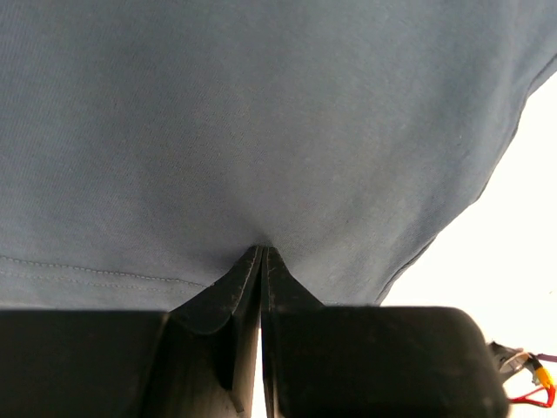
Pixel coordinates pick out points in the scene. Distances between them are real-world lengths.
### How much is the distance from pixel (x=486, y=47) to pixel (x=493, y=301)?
18.8 centimetres

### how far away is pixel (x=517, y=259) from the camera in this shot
21.4 centimetres

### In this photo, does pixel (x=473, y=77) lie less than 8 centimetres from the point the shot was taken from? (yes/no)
no

